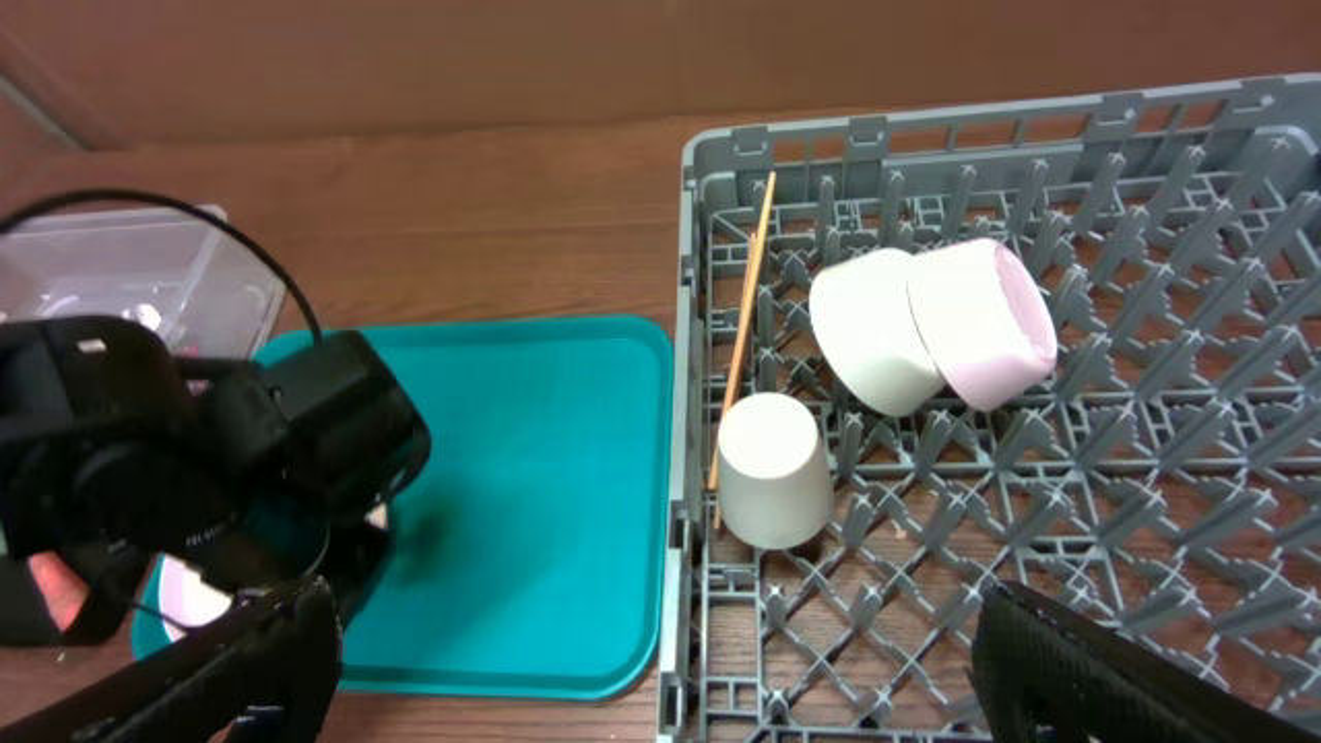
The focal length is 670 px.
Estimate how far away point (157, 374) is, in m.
0.262
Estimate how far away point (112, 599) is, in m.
0.516
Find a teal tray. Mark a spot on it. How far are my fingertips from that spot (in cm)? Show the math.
Where the fingertips would meet: at (653, 614), depth ~ 9.5 cm
Teal tray: at (510, 609), depth ~ 48.0 cm
Forward = object depth - fingertip depth = 48.0 - 9.5 = 38.5 cm
Right of the fingertips ~ -10.3 cm
Down from the fingertips ~ 13.8 cm
Straight-line distance = sqrt(forward**2 + right**2 + down**2) = sqrt(38.5**2 + (-10.3)**2 + 13.8**2) = 42.2 cm
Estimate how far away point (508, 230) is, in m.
0.686
